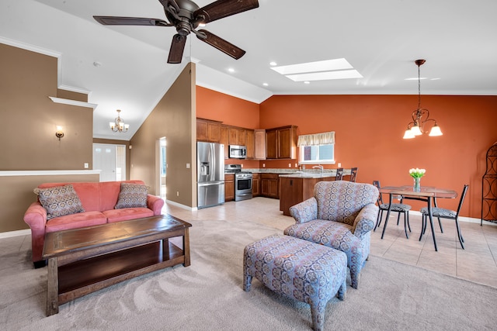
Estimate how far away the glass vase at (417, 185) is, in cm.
353.7
